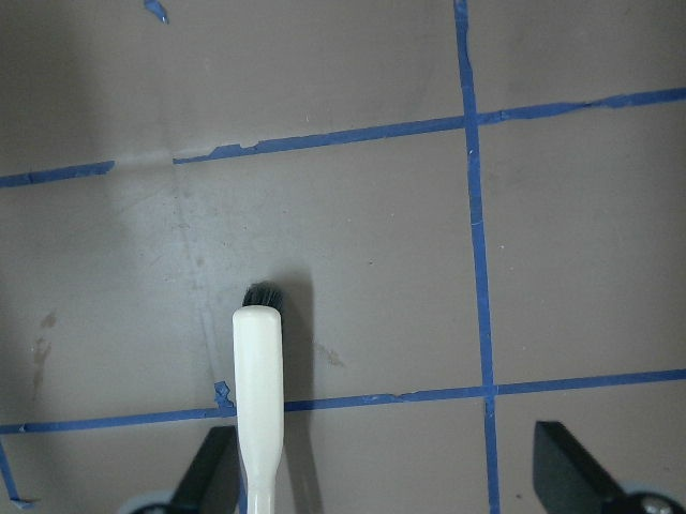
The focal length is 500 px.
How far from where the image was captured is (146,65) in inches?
16.09

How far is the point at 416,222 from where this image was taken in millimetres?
423

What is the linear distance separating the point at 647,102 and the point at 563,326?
0.194 metres

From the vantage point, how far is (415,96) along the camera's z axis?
401mm

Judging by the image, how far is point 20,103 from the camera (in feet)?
1.384

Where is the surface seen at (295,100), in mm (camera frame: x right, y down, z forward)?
(-41, -128, 408)

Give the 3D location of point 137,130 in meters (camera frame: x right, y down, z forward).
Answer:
(-0.175, -0.107, 0.421)

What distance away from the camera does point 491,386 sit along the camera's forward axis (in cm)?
45.1

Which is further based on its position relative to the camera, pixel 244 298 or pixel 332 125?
pixel 244 298

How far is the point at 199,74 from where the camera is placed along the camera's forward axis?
408 millimetres

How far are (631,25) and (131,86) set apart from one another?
0.400 metres

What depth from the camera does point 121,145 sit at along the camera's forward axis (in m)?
0.425

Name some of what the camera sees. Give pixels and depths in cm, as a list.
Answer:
- brush [258, 395]: 40.8 cm

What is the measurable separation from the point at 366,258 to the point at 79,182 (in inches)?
10.16

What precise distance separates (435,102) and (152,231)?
0.266m

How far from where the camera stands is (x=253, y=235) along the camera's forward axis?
43.4 centimetres

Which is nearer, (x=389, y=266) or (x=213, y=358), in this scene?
(x=389, y=266)
